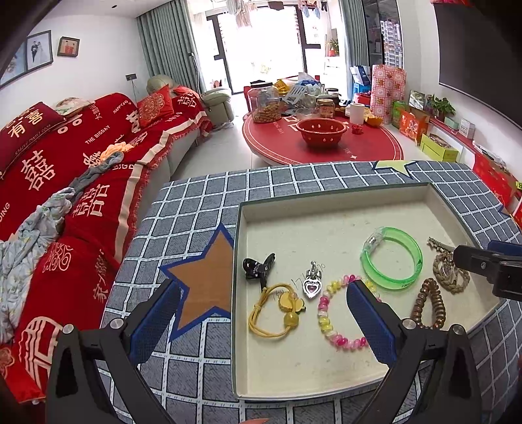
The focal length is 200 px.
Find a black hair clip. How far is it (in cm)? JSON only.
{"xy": [256, 270], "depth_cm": 19.2}
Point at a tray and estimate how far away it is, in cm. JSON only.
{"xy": [325, 227], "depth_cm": 23.9}
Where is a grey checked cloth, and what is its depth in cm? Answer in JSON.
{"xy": [187, 373], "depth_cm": 14.0}
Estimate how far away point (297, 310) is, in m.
0.168
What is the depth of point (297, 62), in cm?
329.0
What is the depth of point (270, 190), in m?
0.317
